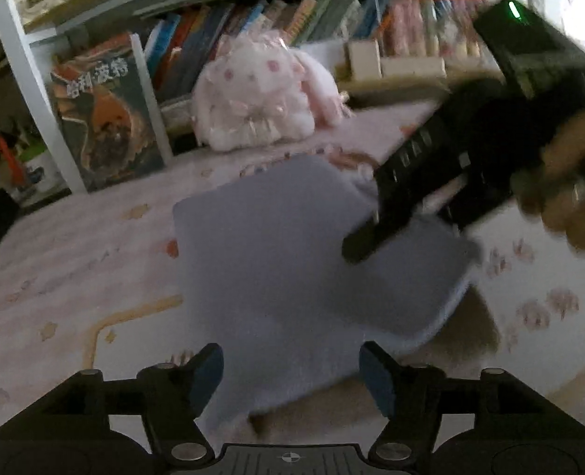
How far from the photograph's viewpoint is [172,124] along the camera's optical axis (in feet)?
1.787

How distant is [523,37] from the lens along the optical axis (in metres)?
0.122

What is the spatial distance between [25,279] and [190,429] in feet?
1.521

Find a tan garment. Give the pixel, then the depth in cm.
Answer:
[478,326], 21.4 cm

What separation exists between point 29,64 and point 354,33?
562 millimetres

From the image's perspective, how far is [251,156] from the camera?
0.484m

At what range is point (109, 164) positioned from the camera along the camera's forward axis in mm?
500

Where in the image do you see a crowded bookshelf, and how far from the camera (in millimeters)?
[292, 23], 533 millimeters

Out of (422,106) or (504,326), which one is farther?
(422,106)

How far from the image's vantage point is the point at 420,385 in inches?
3.25

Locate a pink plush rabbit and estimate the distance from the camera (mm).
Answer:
(264, 98), 452 mm

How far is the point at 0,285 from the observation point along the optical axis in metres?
0.380

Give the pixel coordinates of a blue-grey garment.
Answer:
[282, 261]

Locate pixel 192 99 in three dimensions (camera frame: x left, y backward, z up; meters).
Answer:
(0.150, -0.485, 0.212)

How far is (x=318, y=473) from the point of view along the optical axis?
51mm

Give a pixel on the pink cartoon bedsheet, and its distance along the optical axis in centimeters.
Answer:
[58,270], 37.0 centimeters

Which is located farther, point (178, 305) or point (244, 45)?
point (244, 45)

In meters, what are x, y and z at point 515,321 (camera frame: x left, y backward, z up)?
(-0.162, -0.209, -0.058)

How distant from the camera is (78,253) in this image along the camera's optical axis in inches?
15.35

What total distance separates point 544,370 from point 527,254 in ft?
0.375

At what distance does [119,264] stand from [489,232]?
1.240 feet

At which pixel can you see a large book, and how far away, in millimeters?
(105, 121), 467 millimeters

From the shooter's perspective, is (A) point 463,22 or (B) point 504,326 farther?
(A) point 463,22
